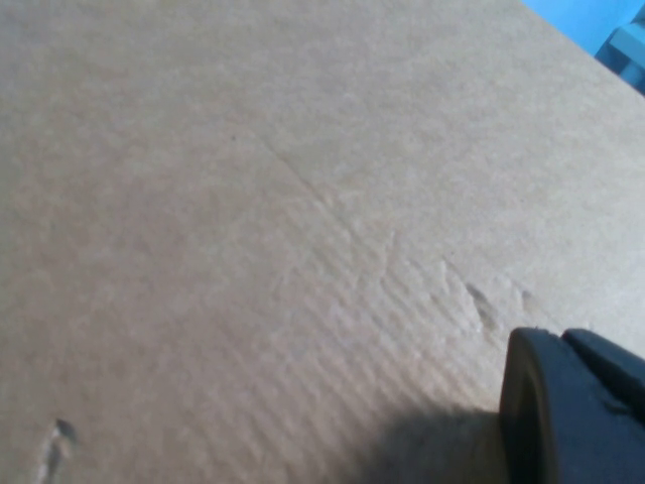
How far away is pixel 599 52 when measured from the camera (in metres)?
1.156

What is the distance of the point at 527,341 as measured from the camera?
111mm

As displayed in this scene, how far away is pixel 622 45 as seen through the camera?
1186 millimetres

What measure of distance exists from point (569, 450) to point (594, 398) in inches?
0.64

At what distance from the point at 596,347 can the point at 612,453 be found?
3.4cm

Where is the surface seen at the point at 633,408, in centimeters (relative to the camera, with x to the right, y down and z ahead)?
(4.6, 2.3, 8.8)

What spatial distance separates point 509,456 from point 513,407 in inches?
0.43

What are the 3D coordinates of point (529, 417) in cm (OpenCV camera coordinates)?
(3.5, 2.7, 10.0)

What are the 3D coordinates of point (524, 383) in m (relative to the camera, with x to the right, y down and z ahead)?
(0.035, 0.022, 0.103)

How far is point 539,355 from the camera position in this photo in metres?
0.104

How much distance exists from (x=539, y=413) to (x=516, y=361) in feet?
0.071

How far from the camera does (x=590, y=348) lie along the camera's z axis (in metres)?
0.106

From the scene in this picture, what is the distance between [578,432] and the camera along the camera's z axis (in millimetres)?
82

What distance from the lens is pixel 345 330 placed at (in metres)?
0.133

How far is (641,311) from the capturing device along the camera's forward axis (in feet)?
0.533

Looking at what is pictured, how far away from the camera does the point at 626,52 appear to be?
1.185m
